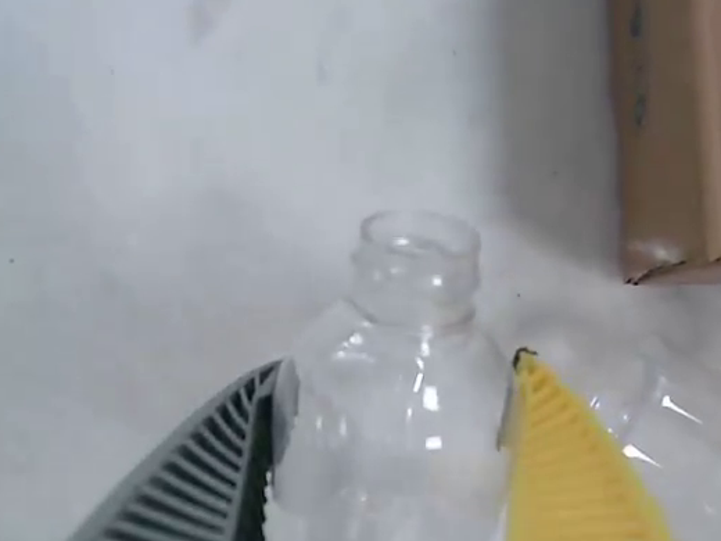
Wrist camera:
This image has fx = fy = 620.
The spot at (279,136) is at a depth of 8 inches.
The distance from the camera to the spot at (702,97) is 5 inches.
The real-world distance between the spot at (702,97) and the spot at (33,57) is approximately 8 inches.
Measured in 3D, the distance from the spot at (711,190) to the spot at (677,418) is 3 inches.
